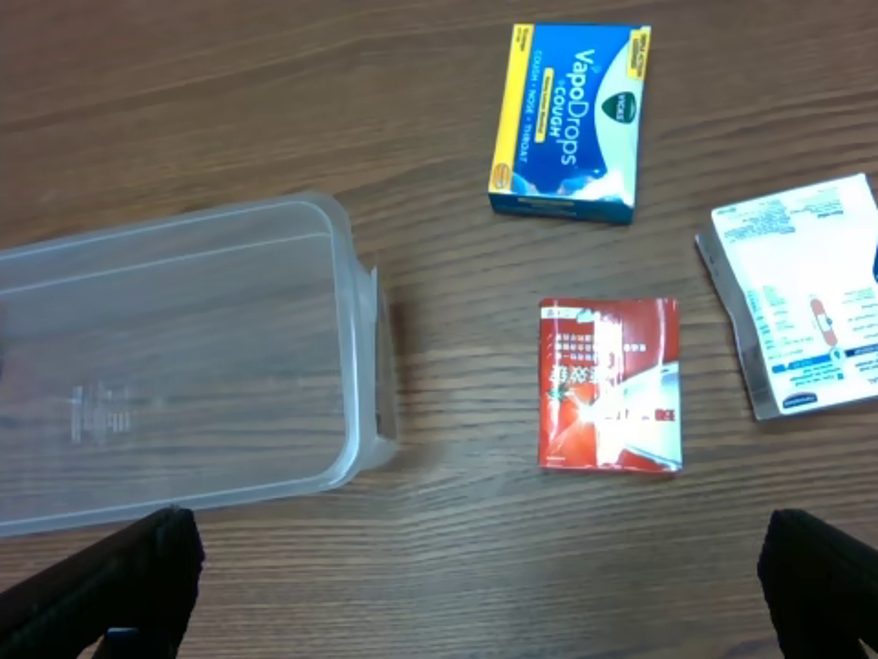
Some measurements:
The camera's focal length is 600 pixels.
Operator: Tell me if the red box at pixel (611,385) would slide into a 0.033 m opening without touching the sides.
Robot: No.
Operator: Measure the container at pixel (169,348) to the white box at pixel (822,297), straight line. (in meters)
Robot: 0.371 m.
